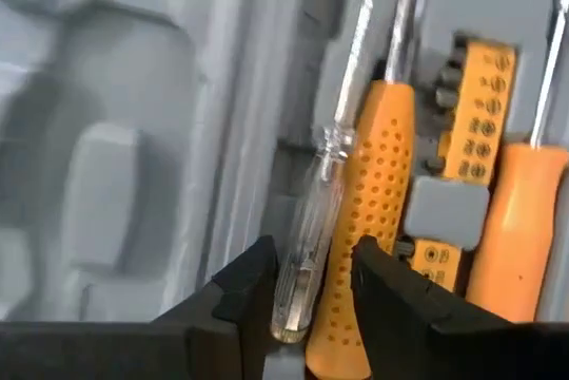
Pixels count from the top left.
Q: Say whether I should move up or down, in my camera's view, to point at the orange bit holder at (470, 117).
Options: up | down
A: up
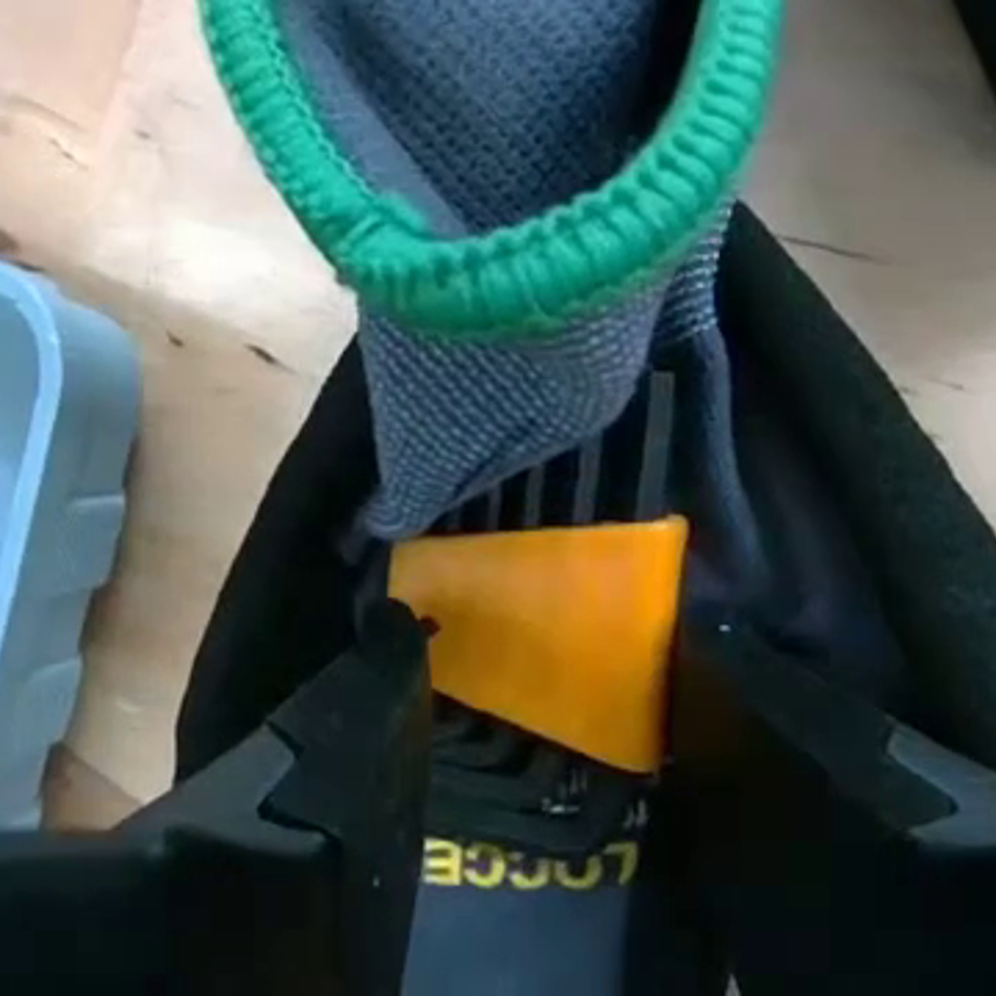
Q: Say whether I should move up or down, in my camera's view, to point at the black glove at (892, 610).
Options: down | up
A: up
